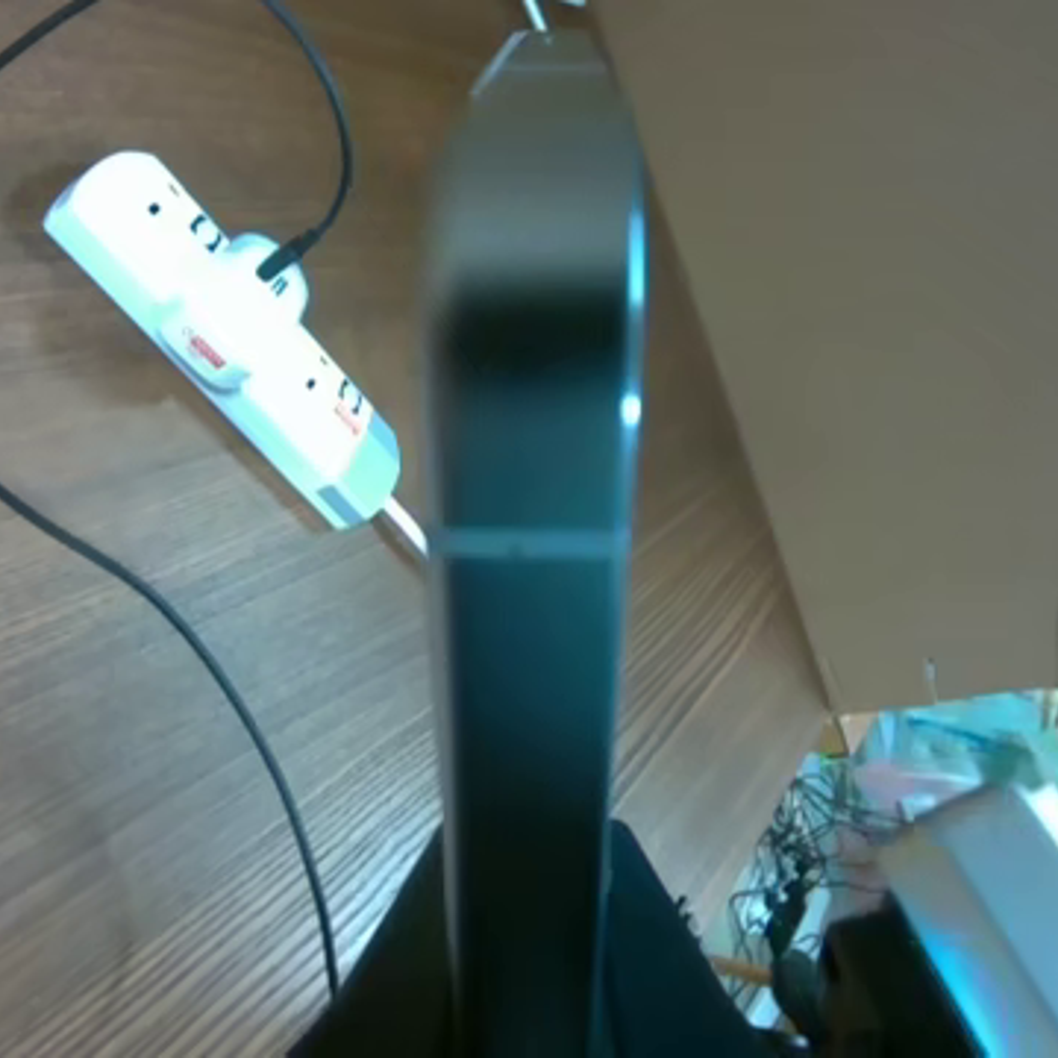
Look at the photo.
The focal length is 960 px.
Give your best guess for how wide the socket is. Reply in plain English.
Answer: Close to 2.8 inches.
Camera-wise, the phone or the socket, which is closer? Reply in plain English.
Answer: That's the phone.
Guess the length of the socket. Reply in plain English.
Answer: 8.0 inches, roughly.
